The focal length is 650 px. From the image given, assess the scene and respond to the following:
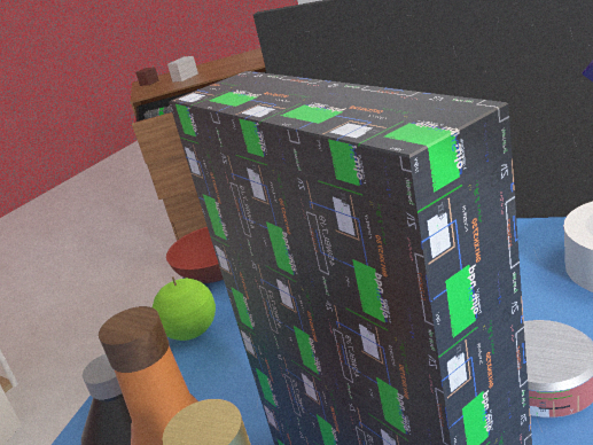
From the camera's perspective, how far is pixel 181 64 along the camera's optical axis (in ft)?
7.683

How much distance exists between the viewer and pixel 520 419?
33.4 cm

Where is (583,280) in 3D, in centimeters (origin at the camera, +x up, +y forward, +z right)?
(-5.6, 63.1, 27.6)

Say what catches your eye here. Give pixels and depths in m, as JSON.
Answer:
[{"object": "can", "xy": [560, 368], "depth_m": 0.499}, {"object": "box", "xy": [377, 301], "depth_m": 0.296}]

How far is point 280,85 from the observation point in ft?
1.183

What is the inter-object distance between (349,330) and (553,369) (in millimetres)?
246

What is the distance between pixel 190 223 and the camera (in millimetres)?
2470

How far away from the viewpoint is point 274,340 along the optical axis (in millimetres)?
415

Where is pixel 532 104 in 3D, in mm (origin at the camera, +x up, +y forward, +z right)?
(183, 1014, 367)

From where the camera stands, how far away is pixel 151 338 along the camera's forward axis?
12.03 inches

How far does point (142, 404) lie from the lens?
316 mm

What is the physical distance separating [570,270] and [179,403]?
464 mm

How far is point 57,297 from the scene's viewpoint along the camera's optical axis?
2660mm

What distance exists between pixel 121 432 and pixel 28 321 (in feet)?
7.712
